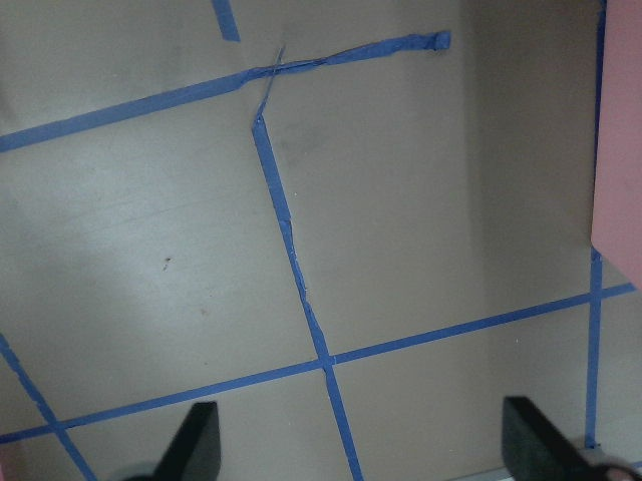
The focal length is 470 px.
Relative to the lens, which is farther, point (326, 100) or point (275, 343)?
point (275, 343)

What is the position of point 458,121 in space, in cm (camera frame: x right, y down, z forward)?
(9.4, -8.3, 32.0)

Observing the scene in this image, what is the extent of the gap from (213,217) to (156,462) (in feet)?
0.827

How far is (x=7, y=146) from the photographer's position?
30.3 cm

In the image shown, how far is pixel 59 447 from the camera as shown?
1.354ft

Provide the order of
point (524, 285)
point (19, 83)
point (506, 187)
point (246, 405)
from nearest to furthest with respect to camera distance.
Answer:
point (19, 83)
point (506, 187)
point (524, 285)
point (246, 405)

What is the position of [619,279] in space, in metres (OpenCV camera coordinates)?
(0.246, 0.031, 0.384)

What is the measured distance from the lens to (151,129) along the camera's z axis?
0.306 meters

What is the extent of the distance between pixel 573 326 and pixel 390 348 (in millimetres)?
160

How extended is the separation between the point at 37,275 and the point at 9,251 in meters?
0.025

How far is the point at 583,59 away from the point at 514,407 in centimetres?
27.0

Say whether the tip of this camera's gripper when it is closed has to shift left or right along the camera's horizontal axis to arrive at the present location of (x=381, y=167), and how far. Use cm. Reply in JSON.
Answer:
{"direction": "right", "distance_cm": 3.0}

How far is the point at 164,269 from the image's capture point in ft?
1.147

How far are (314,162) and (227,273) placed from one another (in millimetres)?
108

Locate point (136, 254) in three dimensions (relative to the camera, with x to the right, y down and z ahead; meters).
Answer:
(-0.136, 0.009, 0.343)

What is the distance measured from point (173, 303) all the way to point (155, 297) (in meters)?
0.014

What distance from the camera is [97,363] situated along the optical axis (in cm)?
38.0

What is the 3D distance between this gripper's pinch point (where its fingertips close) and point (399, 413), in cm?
29.1

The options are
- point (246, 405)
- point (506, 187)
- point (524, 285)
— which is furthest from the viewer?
point (246, 405)

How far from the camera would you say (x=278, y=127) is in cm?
31.2

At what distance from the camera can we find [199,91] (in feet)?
0.981

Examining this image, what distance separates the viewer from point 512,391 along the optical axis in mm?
427

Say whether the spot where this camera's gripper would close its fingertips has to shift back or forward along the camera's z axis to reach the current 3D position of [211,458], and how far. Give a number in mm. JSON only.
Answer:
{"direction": "back", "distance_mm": 25}

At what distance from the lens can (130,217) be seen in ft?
1.084

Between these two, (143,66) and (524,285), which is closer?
(143,66)

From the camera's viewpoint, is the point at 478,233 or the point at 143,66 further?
the point at 478,233

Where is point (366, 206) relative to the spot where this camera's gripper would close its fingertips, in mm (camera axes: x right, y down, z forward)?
(20, -84, 181)
